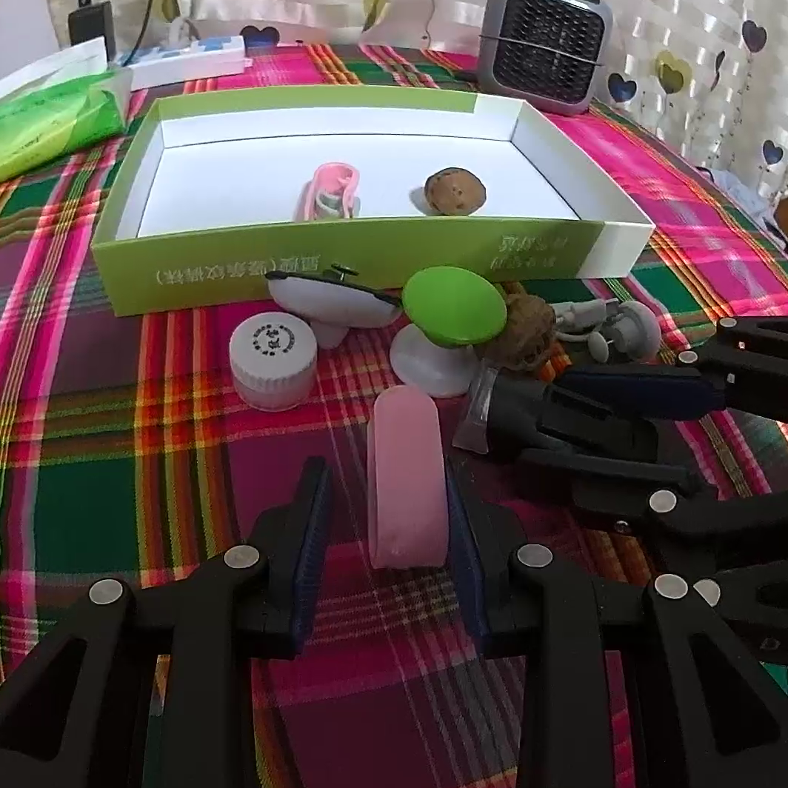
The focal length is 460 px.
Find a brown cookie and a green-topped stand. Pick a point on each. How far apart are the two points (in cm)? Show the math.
Brown cookie: at (452, 192), depth ≈ 20.0 cm
Green-topped stand: at (452, 309), depth ≈ 13.8 cm
Difference in the image plane ≈ 6.2 cm
Depth difference = 20.0 - 13.8 = 6.2 cm
Distance = sqrt(difference in the image plane^2 + depth difference^2) = sqrt(6.2^2 + 6.2^2) = 8.8 cm
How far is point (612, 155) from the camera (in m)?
0.33
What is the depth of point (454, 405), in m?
0.15
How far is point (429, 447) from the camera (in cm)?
11.4
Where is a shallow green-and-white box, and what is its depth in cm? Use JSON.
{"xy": [201, 205], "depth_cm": 20.3}
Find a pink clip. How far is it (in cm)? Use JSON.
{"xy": [329, 195], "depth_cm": 19.6}
